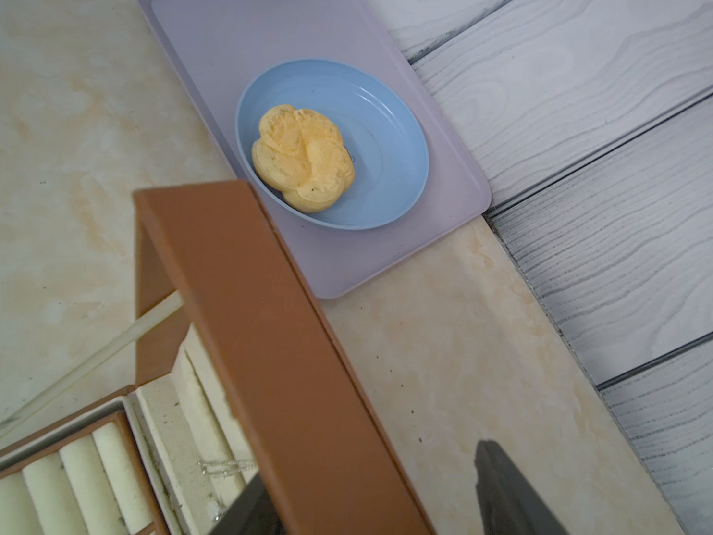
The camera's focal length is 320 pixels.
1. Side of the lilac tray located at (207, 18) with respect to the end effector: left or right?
That's left.
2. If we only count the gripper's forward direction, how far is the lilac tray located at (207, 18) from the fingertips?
36.6 centimeters.
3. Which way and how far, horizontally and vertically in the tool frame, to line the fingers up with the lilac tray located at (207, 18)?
Shift 19.7 centimeters left and 15.6 centimeters up.
